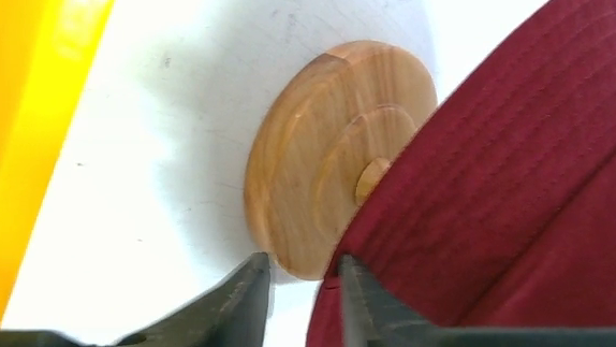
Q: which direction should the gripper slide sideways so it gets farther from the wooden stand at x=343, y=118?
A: left
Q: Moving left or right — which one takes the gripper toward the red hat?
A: right
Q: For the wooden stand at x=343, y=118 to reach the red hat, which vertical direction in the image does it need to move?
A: down
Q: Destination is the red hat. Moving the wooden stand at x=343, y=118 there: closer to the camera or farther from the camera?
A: closer
